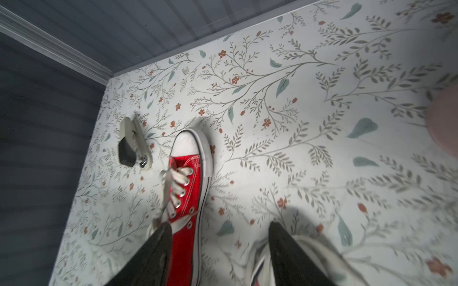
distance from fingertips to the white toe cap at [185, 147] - 19 centimetres
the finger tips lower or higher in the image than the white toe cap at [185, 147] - lower
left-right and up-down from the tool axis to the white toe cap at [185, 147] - 6 centimetres to the left and 4 centimetres down
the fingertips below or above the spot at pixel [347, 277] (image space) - above
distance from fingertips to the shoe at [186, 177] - 16 centimetres
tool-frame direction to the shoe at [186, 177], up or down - down
